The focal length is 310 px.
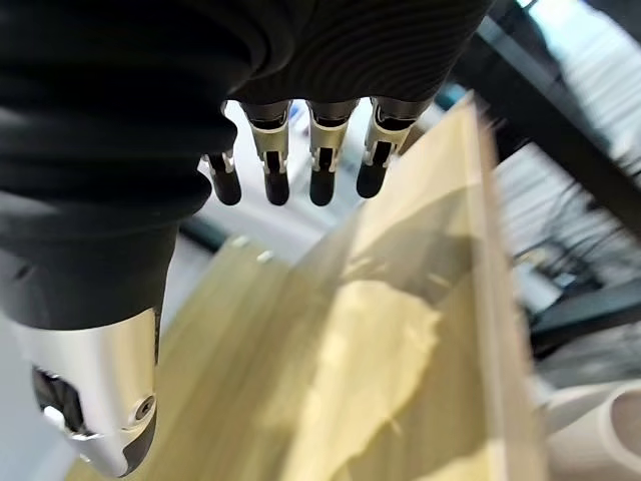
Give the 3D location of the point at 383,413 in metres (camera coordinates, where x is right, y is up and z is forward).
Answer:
(0.035, -0.072, 0.144)

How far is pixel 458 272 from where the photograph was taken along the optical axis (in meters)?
0.16

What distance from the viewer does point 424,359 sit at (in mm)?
143

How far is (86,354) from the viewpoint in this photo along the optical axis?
0.207ft

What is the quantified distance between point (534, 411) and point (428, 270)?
0.270 ft

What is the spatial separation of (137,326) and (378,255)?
192mm

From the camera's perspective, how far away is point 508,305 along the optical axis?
0.14 m

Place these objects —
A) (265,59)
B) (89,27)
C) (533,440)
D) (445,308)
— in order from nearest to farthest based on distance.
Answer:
(89,27)
(265,59)
(533,440)
(445,308)

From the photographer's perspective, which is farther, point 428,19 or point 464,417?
point 464,417

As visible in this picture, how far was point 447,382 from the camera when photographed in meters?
0.13

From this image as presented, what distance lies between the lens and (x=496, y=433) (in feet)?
0.33

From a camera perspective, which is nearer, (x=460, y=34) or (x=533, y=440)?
(x=460, y=34)

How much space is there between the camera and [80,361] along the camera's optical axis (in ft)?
0.21

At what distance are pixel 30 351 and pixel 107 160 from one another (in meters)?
0.04

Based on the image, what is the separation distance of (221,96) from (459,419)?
0.12m

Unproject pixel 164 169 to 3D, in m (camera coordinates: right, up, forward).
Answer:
(-0.025, 0.015, 0.056)

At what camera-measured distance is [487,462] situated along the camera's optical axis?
97 millimetres

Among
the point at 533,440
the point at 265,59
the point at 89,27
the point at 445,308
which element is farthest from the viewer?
the point at 445,308

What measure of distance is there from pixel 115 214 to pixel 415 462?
0.13m

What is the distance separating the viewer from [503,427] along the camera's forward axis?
10.0 cm

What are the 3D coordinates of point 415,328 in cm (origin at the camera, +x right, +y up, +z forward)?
(5.5, -3.6, 16.0)

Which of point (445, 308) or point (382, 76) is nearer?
point (382, 76)

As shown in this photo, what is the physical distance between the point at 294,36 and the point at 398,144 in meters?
0.09
